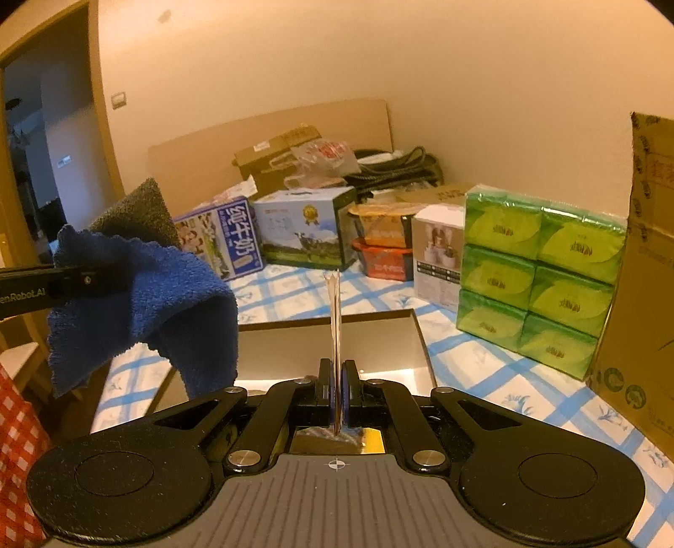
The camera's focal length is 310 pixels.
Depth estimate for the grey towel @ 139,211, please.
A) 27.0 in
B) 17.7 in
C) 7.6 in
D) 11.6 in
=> C
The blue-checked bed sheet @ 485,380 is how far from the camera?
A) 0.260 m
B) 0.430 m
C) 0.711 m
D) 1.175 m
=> B
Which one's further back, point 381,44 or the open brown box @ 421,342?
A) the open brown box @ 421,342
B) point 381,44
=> B
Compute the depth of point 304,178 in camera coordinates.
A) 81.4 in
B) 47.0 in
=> B
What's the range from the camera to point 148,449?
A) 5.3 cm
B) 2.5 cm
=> A
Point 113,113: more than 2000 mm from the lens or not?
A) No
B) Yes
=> A
